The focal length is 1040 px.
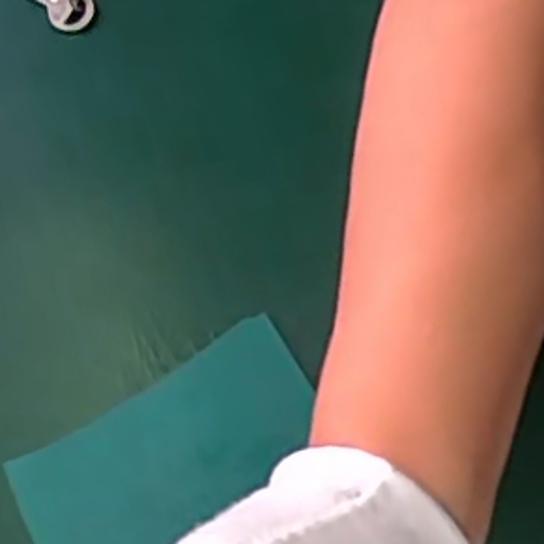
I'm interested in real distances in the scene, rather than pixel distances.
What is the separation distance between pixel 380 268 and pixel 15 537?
0.146 meters

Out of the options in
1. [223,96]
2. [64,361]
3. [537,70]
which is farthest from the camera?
[223,96]

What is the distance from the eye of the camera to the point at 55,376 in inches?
13.61

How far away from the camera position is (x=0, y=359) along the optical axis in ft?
1.137

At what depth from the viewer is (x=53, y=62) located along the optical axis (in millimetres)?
386

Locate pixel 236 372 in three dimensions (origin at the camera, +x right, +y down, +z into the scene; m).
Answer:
(-0.012, 0.033, 0.348)

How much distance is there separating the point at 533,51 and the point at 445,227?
5.9 cm

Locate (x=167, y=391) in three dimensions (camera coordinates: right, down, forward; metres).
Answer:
(-0.035, 0.039, 0.345)

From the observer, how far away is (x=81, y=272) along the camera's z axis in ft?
1.173

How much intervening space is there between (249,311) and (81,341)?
5.8cm

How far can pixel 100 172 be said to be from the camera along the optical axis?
369 millimetres

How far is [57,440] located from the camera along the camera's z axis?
0.339 meters

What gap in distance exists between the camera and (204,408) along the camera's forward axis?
344mm

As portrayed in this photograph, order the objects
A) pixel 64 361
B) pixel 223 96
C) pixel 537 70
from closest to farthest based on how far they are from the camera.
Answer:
1. pixel 537 70
2. pixel 64 361
3. pixel 223 96

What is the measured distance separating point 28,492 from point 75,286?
0.231 feet

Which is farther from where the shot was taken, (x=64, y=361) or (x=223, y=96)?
(x=223, y=96)

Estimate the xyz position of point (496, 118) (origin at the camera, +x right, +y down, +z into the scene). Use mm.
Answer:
(62, -43, 295)

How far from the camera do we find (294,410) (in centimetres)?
34.5

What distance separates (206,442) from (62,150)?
117 mm

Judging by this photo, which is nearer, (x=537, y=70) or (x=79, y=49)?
(x=537, y=70)

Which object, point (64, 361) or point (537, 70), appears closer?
point (537, 70)

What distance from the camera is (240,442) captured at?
34.0cm

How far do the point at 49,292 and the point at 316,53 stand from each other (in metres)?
0.134
